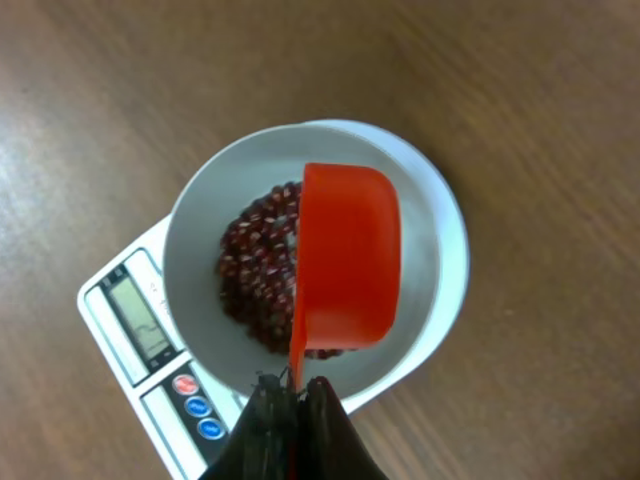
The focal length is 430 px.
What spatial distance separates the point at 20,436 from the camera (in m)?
0.277

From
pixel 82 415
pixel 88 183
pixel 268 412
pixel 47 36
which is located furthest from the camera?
pixel 47 36

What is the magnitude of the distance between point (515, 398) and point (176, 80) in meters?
0.292

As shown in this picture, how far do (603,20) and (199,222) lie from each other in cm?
26.7

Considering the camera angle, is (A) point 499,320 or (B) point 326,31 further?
(B) point 326,31

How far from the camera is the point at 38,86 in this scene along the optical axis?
1.017 feet

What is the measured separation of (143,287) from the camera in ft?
0.845

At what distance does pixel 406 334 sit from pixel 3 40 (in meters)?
0.365

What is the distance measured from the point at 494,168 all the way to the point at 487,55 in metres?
0.073

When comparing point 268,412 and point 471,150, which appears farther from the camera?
point 471,150

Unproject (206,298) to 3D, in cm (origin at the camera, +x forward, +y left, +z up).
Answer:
(20.9, 5.6, -2.8)

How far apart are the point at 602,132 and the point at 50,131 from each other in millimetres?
363

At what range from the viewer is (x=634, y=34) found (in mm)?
263

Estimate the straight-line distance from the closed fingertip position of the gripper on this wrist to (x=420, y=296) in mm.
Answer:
107

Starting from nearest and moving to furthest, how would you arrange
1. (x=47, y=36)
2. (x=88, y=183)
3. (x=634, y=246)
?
(x=634, y=246)
(x=88, y=183)
(x=47, y=36)

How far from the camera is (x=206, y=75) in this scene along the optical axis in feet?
0.963

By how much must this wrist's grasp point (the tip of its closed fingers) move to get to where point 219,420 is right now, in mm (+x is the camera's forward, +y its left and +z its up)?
(147, 53, -67)

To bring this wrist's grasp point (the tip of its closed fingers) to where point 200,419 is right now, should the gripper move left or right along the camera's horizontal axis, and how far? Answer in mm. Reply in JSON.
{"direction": "left", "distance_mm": 64}

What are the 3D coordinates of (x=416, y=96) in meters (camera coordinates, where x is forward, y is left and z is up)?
(0.273, -0.060, 0.090)

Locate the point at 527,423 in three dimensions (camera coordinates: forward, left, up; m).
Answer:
(0.241, -0.114, -0.101)

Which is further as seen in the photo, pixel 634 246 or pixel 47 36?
pixel 47 36

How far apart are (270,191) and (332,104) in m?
0.087

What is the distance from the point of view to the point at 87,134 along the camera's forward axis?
29.9 centimetres

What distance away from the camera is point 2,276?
293mm

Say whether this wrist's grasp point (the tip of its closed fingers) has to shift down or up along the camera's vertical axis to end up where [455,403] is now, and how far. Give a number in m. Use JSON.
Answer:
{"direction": "down", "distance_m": 0.058}

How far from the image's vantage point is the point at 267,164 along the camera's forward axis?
21.1cm

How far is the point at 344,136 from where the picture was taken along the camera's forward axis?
188 mm
